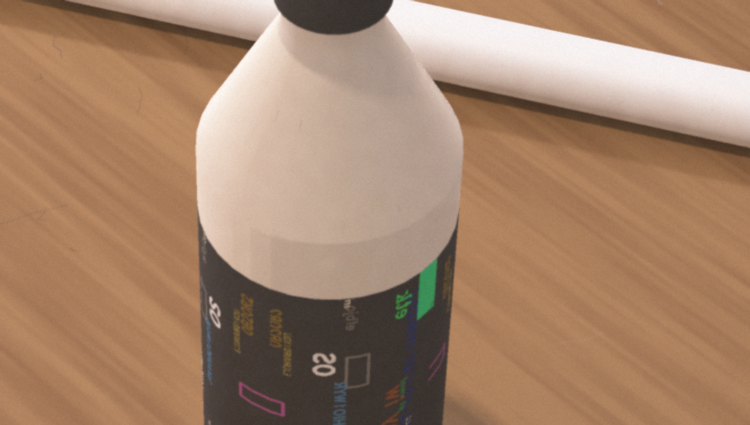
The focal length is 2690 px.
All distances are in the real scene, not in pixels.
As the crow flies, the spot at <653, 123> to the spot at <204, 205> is 25.2 cm.
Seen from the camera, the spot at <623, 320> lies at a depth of 86.2 cm.
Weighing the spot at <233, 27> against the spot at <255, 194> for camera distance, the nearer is the spot at <255, 194>.
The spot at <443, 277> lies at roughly 71.5 cm from the camera.
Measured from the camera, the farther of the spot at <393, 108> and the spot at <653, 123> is the spot at <653, 123>.
